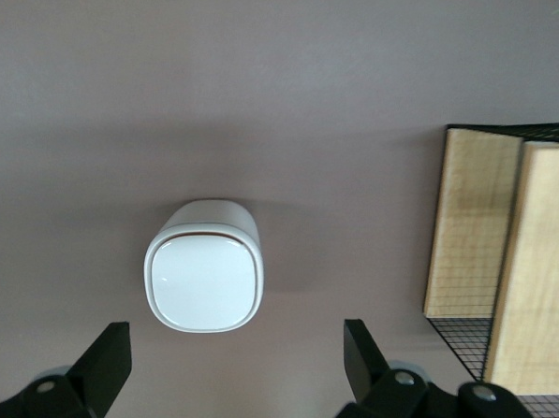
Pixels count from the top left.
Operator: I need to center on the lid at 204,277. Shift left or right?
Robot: left
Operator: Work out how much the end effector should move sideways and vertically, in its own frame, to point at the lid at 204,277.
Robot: left: 2.2 inches, down: 2.7 inches
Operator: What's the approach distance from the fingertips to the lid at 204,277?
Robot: 9.2 inches
